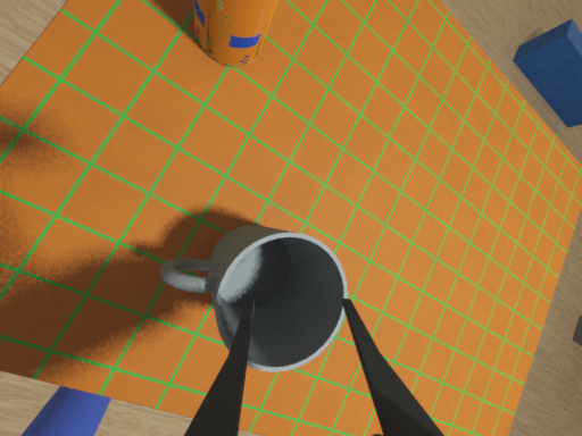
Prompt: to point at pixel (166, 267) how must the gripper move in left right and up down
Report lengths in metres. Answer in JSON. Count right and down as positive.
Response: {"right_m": -0.091, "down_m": -0.012}

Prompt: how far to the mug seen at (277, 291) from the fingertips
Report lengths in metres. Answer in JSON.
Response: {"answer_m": 0.122}

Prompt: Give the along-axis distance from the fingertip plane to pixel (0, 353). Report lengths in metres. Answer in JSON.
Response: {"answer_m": 0.027}

